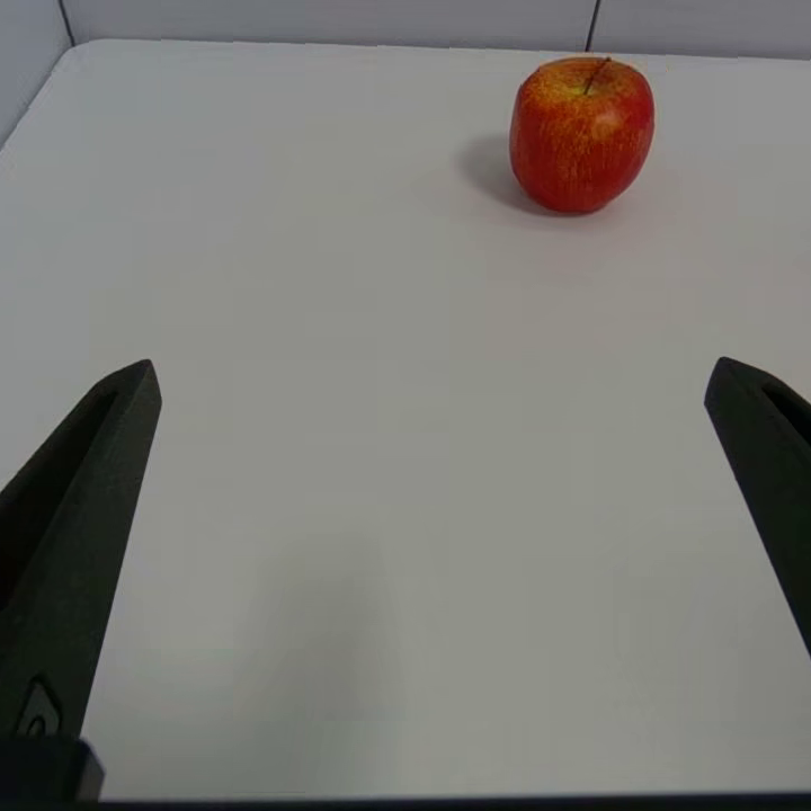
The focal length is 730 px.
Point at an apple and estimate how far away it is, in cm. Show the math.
Pixel: (580, 136)
Opposite edges: (581, 56), (581, 212)
Size in pixels = 212 - 56 = 156 px
Real size ~ 8.3 cm
Distance from the camera = focal length * real size / size in pixels = 730 * 8.3 / 156 = 38.8 cm
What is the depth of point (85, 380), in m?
0.337
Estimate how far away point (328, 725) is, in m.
0.241
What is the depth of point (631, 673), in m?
0.254
